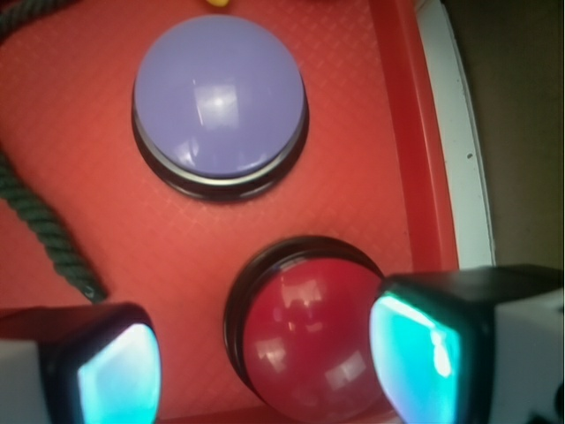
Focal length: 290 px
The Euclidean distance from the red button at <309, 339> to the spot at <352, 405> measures 0.036 m.
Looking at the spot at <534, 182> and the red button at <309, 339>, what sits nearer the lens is the red button at <309, 339>.
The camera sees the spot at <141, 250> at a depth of 0.147 m.
